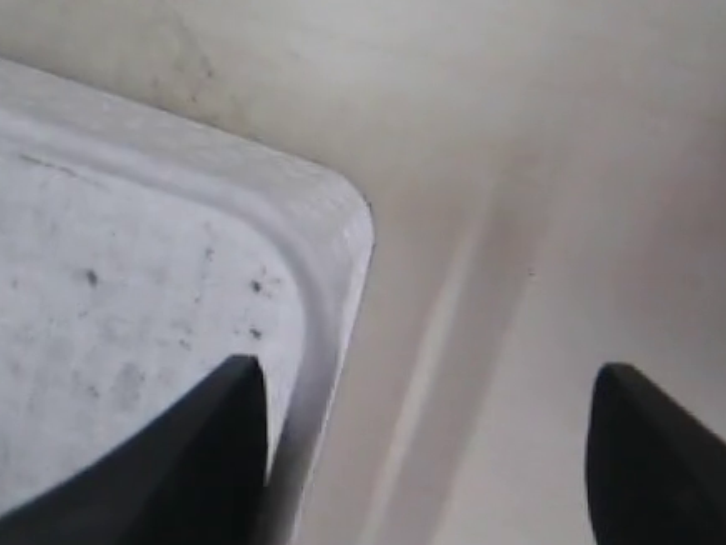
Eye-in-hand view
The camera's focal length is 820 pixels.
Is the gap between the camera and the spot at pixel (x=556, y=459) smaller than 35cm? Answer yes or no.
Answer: Yes.
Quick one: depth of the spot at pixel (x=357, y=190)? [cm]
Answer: 18.1cm or so.
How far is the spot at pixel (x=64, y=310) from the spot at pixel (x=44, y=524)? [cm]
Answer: About 13.2cm, straight-line.
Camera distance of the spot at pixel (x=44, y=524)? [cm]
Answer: About 7.5cm from the camera.
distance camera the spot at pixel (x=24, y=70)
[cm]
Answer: About 18.6cm.
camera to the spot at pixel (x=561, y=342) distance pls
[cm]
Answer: Roughly 18.0cm from the viewpoint.
